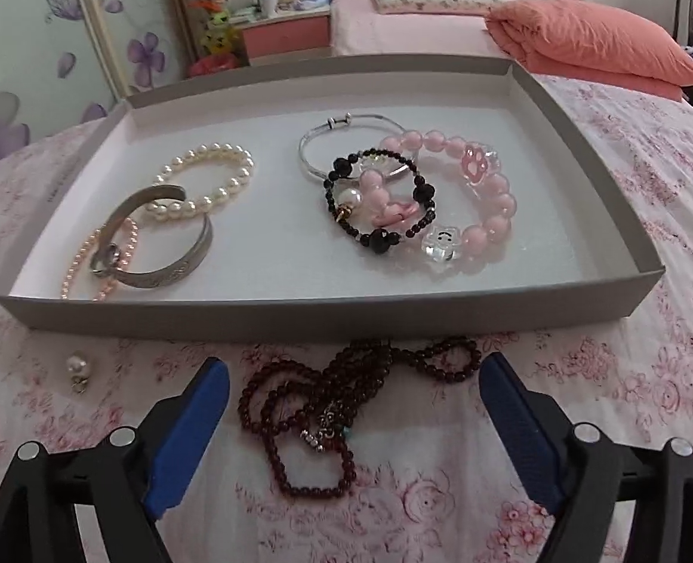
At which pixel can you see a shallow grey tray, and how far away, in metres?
[583,160], 0.160 metres

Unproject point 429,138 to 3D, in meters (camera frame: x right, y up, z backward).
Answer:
(0.046, 0.079, -0.191)

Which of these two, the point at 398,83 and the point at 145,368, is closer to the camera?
the point at 145,368

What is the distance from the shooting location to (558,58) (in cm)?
77.5

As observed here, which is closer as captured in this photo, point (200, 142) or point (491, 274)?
point (491, 274)

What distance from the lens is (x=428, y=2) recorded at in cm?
124.6

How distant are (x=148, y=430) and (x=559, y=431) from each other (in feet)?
0.311

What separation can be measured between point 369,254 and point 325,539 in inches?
4.67

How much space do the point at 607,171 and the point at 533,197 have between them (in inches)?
1.82

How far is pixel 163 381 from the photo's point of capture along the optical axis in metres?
0.137

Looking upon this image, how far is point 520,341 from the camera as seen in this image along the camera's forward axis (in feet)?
0.440

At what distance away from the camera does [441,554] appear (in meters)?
0.093

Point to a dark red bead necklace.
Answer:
(332,393)

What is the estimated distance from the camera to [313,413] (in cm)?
12.4

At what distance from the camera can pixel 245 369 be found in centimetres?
13.9

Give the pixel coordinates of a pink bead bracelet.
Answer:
(493, 196)

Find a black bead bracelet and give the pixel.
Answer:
[380,208]

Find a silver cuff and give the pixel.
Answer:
(168, 273)

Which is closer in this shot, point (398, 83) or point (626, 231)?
point (626, 231)

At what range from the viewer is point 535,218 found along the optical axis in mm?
169

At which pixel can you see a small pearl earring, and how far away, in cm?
(79, 369), 13.4 cm

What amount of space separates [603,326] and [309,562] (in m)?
0.148

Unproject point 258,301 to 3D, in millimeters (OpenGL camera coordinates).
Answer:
(-28, -6, -115)
